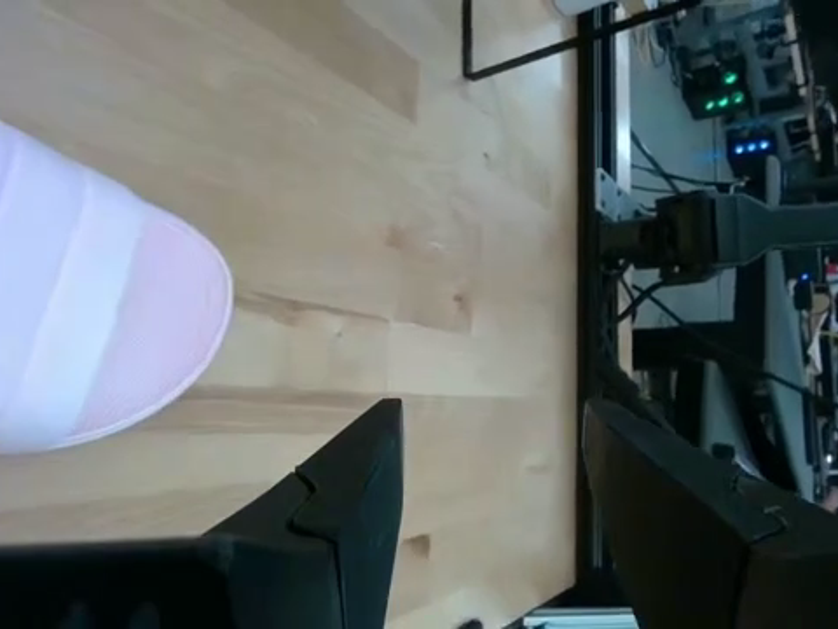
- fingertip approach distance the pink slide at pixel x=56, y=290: 67 millimetres.
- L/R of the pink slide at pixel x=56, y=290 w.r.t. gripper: Left.
